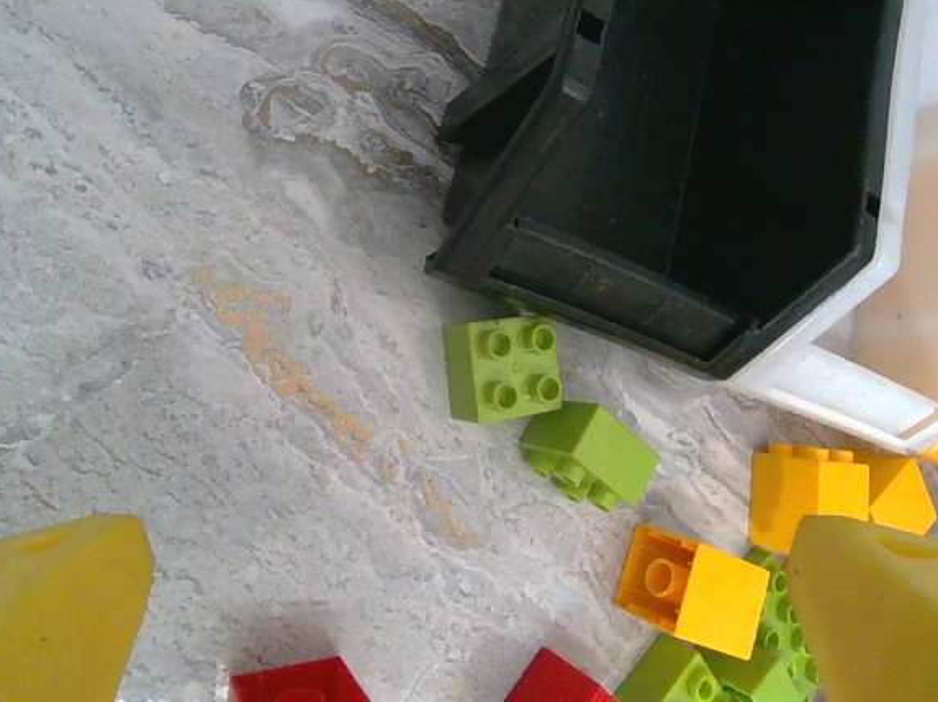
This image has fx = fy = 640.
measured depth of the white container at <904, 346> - 28.2 centimetres
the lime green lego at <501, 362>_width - 3.6 centimetres
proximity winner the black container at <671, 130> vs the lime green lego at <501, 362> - The lime green lego
